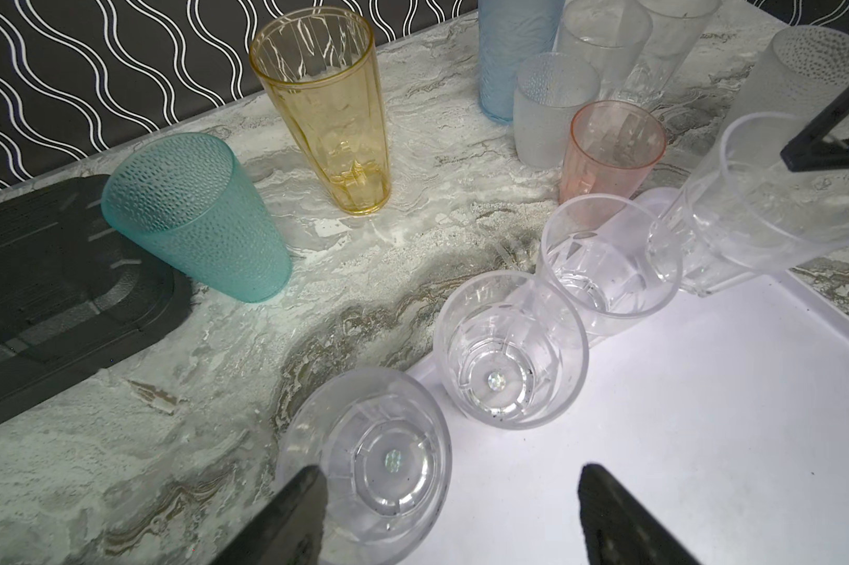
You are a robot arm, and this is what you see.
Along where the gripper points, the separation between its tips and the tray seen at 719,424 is 5 in.
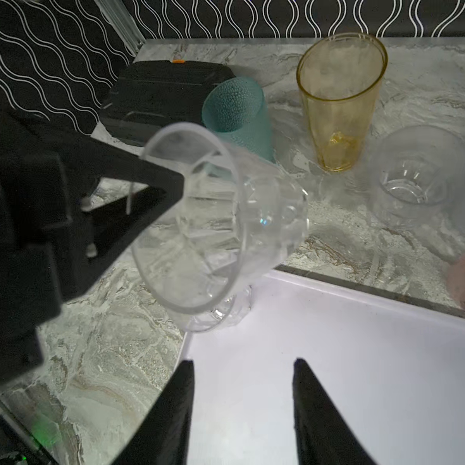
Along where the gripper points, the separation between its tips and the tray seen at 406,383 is 4 in.
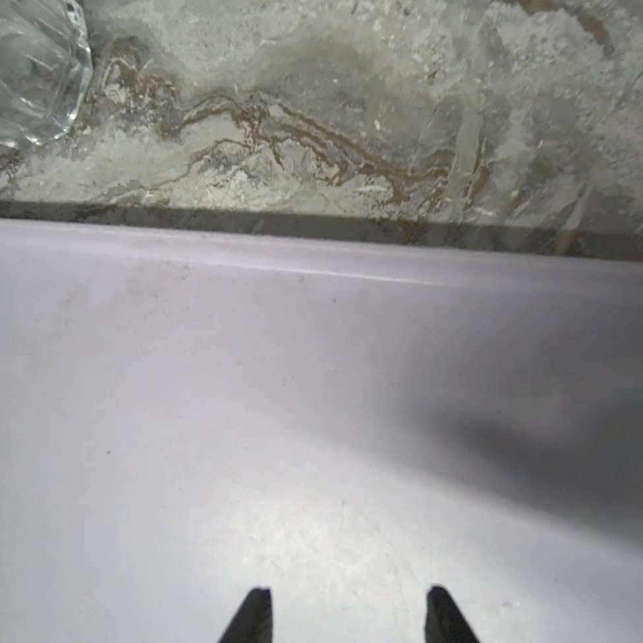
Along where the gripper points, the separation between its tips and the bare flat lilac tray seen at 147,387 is 4 in.
